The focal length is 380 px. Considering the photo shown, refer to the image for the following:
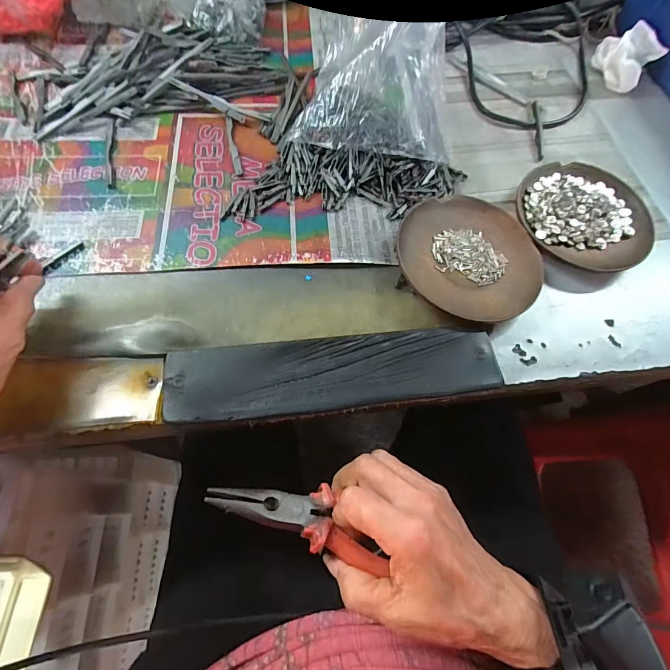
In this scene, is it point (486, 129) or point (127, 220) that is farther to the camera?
point (486, 129)

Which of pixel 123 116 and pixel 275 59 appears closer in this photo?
pixel 123 116

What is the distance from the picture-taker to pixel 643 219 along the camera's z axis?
0.321 metres

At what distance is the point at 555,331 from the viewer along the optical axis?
293 millimetres

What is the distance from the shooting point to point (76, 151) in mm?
338

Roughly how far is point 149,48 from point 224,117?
0.310 feet

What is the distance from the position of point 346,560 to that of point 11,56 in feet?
1.840

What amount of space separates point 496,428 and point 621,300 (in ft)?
0.868

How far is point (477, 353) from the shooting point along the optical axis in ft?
0.881

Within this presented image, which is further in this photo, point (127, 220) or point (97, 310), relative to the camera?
point (127, 220)

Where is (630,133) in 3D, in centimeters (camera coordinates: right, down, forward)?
(31.2, -21.4, 39.2)

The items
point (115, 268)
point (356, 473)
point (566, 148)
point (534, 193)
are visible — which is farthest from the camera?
point (566, 148)

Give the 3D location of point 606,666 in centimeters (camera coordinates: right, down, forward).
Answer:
(13.6, 16.6, 19.5)

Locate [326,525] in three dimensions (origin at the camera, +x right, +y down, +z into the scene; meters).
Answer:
(-0.005, 0.117, 0.237)

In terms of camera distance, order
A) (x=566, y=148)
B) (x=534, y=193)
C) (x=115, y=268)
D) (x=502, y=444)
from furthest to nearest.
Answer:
(x=502, y=444), (x=566, y=148), (x=534, y=193), (x=115, y=268)

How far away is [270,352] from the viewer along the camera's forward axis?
0.259 m

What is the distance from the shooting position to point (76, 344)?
0.858 feet

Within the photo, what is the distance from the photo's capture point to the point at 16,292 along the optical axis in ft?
0.784

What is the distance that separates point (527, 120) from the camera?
384mm

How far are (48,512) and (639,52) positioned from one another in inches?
31.20

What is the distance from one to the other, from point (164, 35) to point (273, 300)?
299mm

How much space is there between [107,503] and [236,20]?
2.053 feet

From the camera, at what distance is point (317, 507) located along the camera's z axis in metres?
0.245
